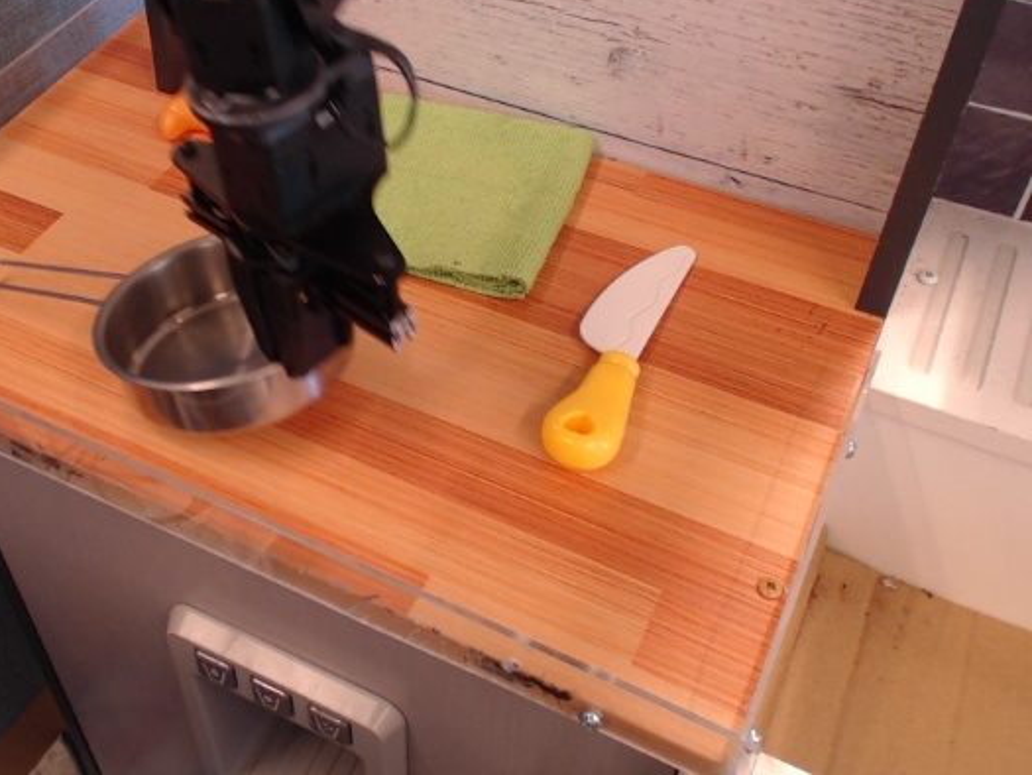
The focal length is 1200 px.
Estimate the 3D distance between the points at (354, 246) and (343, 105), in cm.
4.2
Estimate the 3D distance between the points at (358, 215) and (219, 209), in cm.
6.3
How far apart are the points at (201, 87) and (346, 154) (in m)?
0.051
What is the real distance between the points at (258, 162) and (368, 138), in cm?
4.1
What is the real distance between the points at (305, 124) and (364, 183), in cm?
3.5
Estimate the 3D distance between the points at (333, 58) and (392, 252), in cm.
5.9
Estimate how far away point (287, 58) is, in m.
0.328
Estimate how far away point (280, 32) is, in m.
0.321
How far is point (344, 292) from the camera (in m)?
0.361
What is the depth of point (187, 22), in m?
0.320
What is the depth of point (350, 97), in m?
0.352
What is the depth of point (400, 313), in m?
0.354
